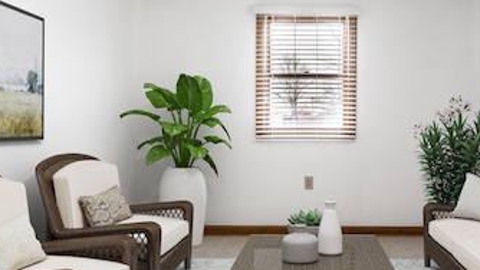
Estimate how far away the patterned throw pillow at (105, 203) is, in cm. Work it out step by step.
Opposite edges: (83, 215), (126, 201)
Real size ≈ 31.7 cm
Size in the image = √((126 - 83)² + (215 - 201)²) = 45 px
Focal length ≈ 570 px
Distance = focal length × real size / size in the image = 570 × 31.7 / 45 = 401.5 cm
